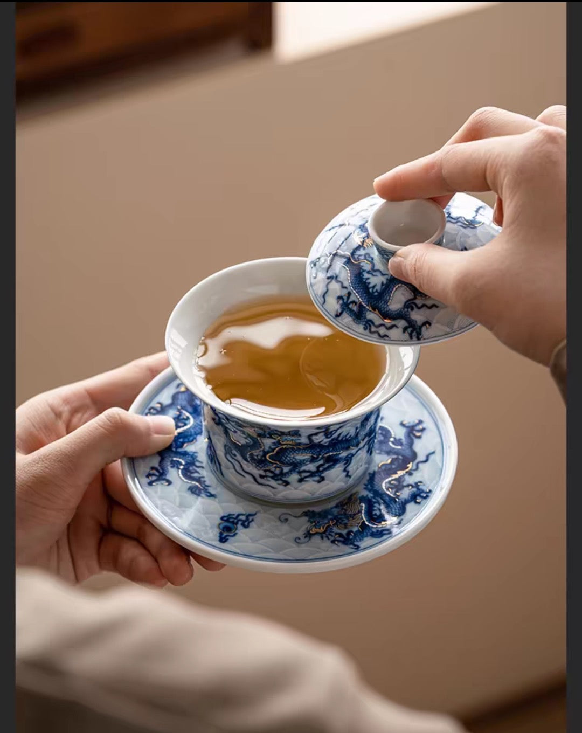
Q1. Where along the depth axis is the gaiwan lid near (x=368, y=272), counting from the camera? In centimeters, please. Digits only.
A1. 50

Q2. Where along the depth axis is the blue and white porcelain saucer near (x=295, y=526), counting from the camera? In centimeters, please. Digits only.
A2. 53

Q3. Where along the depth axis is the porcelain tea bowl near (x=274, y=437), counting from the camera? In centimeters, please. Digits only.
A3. 51

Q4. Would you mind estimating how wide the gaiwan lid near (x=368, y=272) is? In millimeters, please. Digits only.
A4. 70

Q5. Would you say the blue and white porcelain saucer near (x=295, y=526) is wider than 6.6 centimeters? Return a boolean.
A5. true

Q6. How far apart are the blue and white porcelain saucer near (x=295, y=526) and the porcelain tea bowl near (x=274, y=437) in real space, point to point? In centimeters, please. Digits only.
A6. 4

